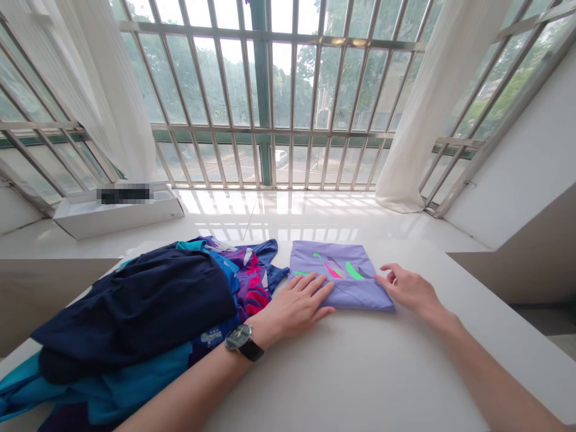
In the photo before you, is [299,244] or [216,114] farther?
[216,114]

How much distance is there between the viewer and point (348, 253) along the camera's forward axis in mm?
509

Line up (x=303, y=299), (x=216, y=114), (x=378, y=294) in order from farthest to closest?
(x=216, y=114) → (x=378, y=294) → (x=303, y=299)

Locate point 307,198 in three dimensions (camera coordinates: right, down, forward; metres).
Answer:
(0.126, -0.150, 1.199)

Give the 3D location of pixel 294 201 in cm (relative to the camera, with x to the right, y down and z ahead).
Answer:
(4.9, -13.0, 123.9)

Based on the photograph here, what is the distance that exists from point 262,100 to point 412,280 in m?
1.116

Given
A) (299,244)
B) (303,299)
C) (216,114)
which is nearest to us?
(303,299)

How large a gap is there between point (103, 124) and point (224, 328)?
116.5 cm

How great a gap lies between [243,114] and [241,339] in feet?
3.881

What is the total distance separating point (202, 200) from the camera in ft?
4.175

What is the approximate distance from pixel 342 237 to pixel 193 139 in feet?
4.268

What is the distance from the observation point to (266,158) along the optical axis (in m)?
1.103

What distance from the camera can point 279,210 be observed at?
1.334 m

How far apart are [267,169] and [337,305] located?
1027 millimetres

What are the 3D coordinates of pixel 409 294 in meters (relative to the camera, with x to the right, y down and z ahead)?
(0.226, 0.192, 0.332)

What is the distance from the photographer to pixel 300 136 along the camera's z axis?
3.248 ft

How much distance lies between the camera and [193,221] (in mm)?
1514

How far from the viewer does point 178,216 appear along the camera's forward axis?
86.4cm

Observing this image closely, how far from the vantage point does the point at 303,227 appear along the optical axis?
1.431m

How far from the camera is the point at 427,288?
33.5 centimetres

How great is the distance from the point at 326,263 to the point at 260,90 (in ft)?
3.404

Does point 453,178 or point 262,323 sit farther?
point 453,178

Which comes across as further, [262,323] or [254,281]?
[254,281]
